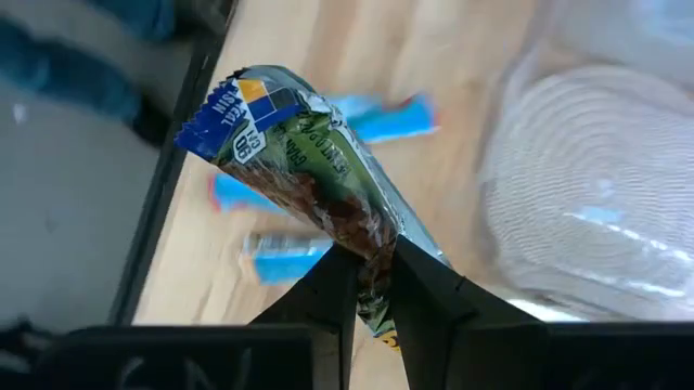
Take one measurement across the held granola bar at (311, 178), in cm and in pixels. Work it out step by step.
Actual span ≈ 6.2 cm
Opposite edges: (216, 87), (391, 255)
Span in the image = √((391 - 216)² + (255 - 87)²) = 243 px
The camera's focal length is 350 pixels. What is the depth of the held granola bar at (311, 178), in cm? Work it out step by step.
Depth = focal length × actual span / span in the image = 350 × 6.2 / 243 = 8.9 cm
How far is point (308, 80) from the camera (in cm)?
28.5
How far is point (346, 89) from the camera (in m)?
0.285
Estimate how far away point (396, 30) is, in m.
0.285
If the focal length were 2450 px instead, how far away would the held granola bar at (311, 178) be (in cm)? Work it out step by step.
Depth = focal length × actual span / span in the image = 2450 × 6.2 / 243 = 62.5 cm
